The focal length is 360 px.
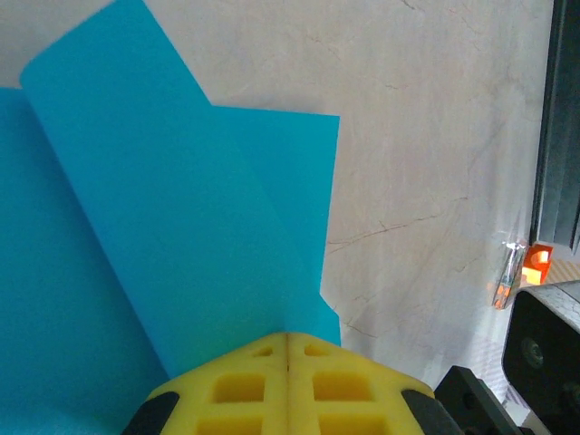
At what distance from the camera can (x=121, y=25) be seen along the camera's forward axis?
56mm

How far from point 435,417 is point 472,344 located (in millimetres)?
302

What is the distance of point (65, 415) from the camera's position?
0.206 feet

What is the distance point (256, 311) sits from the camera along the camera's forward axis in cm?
8.2

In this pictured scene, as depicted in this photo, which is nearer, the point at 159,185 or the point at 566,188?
the point at 159,185

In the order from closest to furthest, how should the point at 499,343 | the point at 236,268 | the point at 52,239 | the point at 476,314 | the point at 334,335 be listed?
the point at 52,239 → the point at 236,268 → the point at 334,335 → the point at 476,314 → the point at 499,343

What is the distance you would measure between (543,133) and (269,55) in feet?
1.160

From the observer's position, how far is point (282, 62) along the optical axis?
85 millimetres

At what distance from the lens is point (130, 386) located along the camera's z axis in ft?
0.230

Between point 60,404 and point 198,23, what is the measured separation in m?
0.074

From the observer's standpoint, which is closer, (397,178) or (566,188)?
(397,178)

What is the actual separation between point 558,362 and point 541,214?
1.140ft

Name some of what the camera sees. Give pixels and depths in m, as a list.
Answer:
- paper [181, 208]: 0.067 m

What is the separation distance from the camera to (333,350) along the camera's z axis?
3.13 inches

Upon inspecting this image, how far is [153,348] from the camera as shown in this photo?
72mm

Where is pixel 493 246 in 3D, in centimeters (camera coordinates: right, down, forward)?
(17.1, 2.3, 28.9)

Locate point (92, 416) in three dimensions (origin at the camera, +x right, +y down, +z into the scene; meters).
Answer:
(-0.036, 0.037, 0.066)

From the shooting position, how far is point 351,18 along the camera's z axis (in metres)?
0.100
